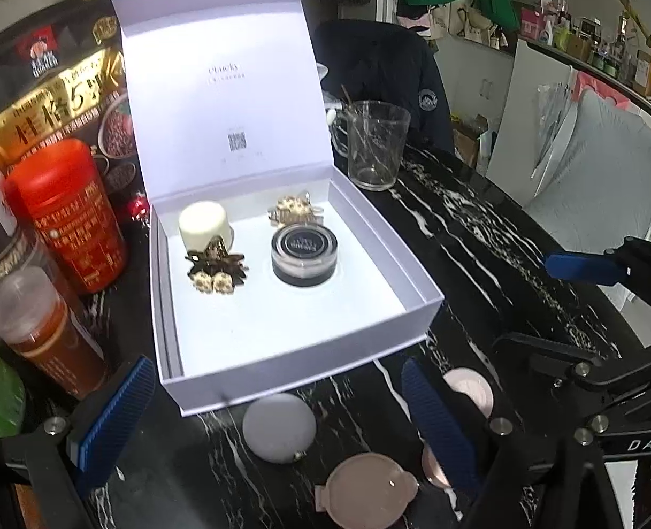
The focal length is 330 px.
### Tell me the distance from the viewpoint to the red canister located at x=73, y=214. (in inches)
approx. 9 in

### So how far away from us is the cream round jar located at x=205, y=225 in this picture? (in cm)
approx. 31 cm

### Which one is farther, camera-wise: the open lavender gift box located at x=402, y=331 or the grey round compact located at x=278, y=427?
the open lavender gift box

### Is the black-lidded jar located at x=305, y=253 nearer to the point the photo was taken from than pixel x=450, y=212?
yes

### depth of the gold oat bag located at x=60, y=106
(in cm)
approx. 24 cm

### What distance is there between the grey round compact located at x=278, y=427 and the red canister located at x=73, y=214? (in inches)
approx. 10 in

